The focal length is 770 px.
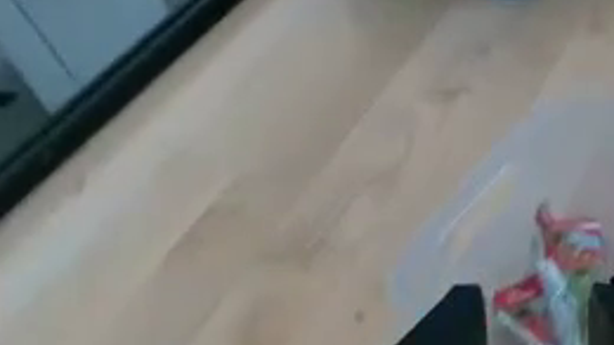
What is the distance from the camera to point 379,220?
0.421 meters

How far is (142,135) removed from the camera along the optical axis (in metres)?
0.523

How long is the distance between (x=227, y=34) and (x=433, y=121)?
7.57 inches

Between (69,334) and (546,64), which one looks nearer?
(69,334)

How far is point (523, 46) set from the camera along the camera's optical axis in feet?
1.629

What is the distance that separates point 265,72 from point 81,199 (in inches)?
5.67

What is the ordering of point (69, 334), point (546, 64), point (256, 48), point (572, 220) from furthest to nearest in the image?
1. point (256, 48)
2. point (546, 64)
3. point (69, 334)
4. point (572, 220)

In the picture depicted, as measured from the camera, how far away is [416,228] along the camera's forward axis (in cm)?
41.0

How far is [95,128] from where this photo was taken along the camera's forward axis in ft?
1.738

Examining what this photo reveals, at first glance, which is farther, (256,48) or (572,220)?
(256,48)

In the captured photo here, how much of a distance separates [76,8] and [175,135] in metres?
1.230

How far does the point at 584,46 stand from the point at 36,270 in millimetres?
357

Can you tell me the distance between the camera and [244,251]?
1.414 ft

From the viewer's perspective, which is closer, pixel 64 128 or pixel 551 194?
pixel 551 194

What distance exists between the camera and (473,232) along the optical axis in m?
0.398

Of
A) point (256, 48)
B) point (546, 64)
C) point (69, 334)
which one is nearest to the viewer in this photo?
point (69, 334)

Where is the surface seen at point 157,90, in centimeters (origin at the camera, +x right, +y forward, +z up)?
(-9.9, 55.4, 5.6)

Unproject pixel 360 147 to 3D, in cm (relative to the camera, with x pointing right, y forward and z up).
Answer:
(3.4, 46.7, 1.5)

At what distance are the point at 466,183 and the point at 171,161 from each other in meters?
0.187

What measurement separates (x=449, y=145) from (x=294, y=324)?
0.142 metres

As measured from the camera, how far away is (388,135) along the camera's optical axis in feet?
1.532

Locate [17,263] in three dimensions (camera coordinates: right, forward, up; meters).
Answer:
(-0.158, 0.466, -0.051)

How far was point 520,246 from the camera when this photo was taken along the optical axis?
383 mm
